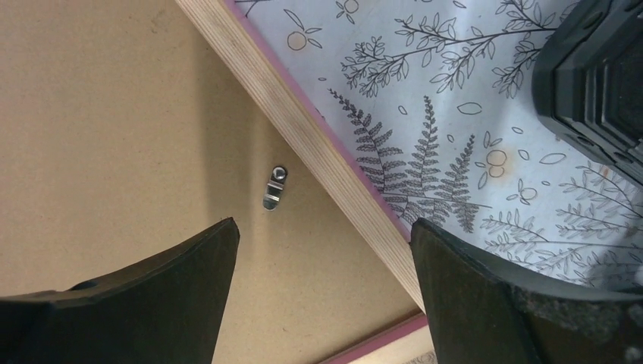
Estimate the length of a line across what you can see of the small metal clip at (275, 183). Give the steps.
Real size ≈ 2.4 cm
Edges: (268, 210), (280, 166)
Size in the image = √((280 - 268)² + (210 - 166)²) = 46 px
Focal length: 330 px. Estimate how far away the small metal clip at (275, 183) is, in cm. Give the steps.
Distance from the camera = focal length × real size / size in the image = 330 × 2.4 / 46 = 17.2 cm
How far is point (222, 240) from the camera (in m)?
0.127
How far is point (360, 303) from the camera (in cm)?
18.4
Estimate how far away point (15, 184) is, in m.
0.180
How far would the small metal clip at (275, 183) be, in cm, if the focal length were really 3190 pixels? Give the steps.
Distance from the camera = focal length × real size / size in the image = 3190 × 2.4 / 46 = 166.4 cm
